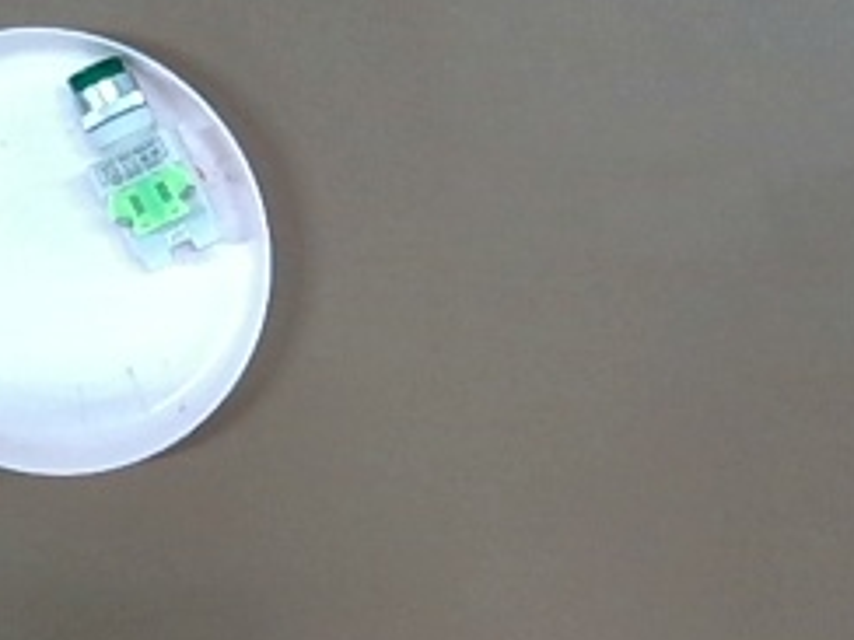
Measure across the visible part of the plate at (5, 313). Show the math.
True span ≈ 18.5 cm
Edges: (47, 29), (47, 473)
Apparent span = 473 - 29 = 444 px
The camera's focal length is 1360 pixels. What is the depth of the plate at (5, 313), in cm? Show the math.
Depth = focal length · true span / apparent span = 1360 · 18.5 / 444 = 56.7 cm
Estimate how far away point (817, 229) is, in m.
0.563
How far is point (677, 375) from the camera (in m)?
0.579
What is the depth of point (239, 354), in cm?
56.8
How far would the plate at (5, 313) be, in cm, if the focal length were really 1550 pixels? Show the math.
Depth = focal length · true span / apparent span = 1550 · 18.5 / 444 = 64.6 cm
